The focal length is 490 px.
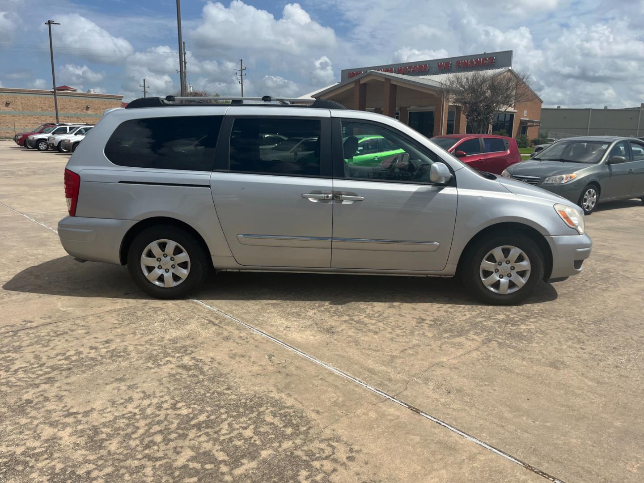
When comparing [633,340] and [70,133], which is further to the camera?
[70,133]

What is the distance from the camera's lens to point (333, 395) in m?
3.10

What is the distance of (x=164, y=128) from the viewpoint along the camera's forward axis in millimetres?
4621

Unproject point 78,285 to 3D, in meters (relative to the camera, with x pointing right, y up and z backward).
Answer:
(-2.56, -0.47, -5.16)

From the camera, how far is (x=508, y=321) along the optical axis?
4.38 metres

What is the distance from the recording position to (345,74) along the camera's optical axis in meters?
60.2

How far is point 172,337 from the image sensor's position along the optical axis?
390 cm

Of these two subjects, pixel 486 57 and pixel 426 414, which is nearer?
pixel 426 414

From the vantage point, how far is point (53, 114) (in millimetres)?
64312

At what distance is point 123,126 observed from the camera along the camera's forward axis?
469cm

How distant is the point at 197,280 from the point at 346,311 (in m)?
1.45

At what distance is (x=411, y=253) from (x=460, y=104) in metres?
34.7

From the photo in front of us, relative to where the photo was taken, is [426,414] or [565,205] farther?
[565,205]

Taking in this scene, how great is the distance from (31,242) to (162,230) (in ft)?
11.6

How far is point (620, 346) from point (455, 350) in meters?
1.36

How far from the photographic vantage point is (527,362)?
3.62 meters

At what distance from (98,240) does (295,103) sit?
2344 millimetres

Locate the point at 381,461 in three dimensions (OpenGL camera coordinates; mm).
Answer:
(307, -1130, -2525)

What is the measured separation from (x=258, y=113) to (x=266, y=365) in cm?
237

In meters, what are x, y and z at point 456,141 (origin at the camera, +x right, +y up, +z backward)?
(3.44, 2.55, -12.53)

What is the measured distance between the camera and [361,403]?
3.03 m

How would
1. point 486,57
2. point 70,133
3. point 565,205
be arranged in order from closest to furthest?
1. point 565,205
2. point 70,133
3. point 486,57

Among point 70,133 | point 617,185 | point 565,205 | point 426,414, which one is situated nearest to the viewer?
point 426,414
